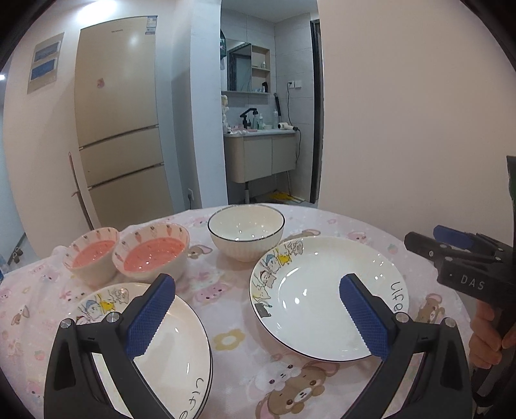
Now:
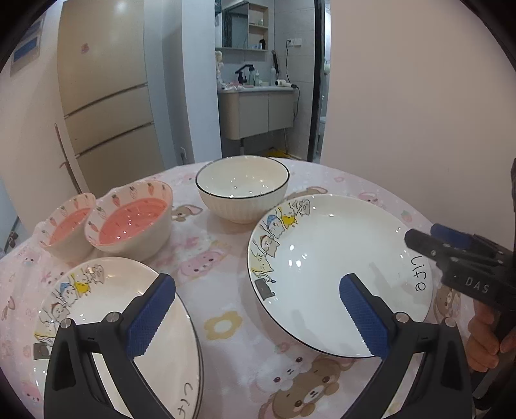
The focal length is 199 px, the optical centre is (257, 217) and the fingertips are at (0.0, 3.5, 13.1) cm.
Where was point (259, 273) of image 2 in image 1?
[259, 299]
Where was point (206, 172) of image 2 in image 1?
[216, 218]
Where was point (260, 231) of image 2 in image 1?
[260, 267]
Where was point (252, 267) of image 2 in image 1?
[253, 294]
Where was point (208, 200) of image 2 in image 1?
[218, 242]
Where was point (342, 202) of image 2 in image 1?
[330, 242]
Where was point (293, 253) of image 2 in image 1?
[287, 284]
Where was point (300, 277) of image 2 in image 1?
[292, 303]
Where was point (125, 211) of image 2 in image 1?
[146, 247]
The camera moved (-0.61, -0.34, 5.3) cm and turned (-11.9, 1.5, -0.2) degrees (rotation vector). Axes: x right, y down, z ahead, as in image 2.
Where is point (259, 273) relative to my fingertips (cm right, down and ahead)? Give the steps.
In image 1: (259, 299)
Lens distortion: too large to triangulate
Depth ≈ 17.2 cm
Right of the camera = (x − centre x) × depth ÷ focal length = (259 − 257) × 17.2 ÷ 199 = 0.2 cm
Down from the camera = (y − centre y) × depth ÷ focal length = (273 − 217) × 17.2 ÷ 199 = 4.8 cm
From the fingertips = (right, down, depth) − fingertips = (0.2, 4.8, 17.2) − (0.0, 3.5, 13.1) = (0.2, 1.3, 4.1) cm
Would closing now pinch that exact spot? no
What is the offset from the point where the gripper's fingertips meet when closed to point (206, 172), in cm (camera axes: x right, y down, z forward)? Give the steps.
In image 1: (216, 218)
Lens distortion: small
With the camera's turn undone = (216, 218) rotated by (11.9, -1.5, 0.2) degrees = (210, 176)
Shift in x = 210 − 206 = 4 px, too small to triangulate
Depth ≈ 25.5 cm
Right of the camera ≈ -6.9 cm
Down from the camera ≈ -6.1 cm
From the fingertips = (right, down, depth) − fingertips = (-6.9, -6.1, 25.5) − (0.0, 3.5, 13.1) = (-6.9, -9.6, 12.4) cm
Would closing now pinch that exact spot? no
